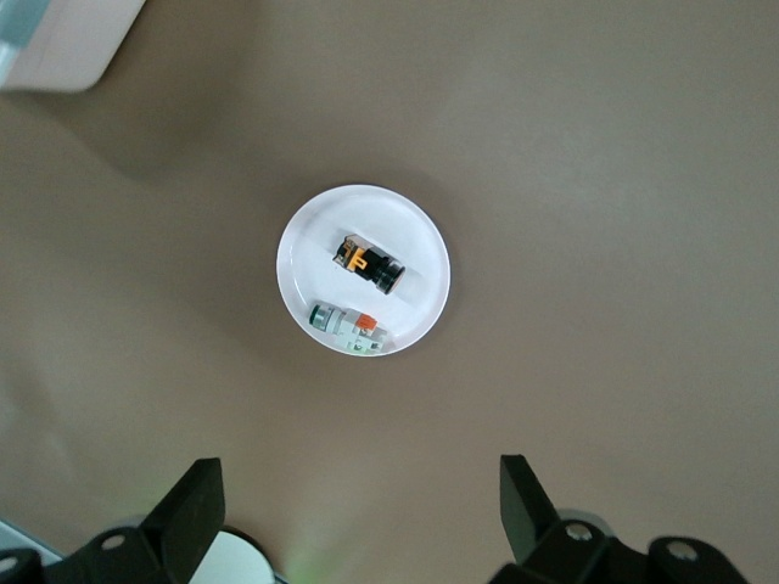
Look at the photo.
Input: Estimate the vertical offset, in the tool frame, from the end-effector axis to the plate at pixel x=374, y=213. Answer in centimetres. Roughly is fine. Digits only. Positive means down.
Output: -10
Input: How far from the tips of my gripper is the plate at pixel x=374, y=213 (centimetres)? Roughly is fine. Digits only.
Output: 35
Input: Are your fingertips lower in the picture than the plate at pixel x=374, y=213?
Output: yes
